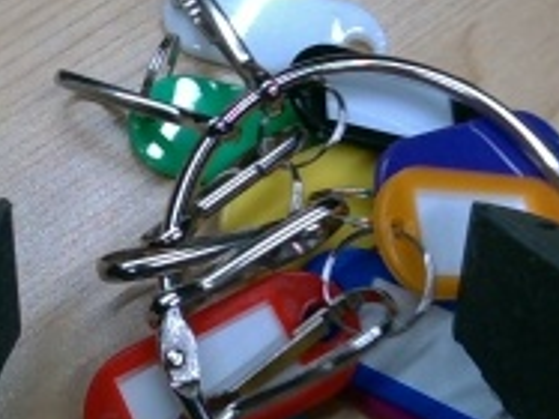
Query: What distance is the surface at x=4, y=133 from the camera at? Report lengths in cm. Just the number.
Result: 12.1
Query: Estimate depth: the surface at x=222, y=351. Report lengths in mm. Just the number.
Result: 103
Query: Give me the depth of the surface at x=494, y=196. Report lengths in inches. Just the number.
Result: 4.7
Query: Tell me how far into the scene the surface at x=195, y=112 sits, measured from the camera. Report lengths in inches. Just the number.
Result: 4.7
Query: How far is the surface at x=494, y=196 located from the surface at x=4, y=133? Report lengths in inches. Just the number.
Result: 3.6
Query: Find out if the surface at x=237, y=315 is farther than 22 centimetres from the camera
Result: no
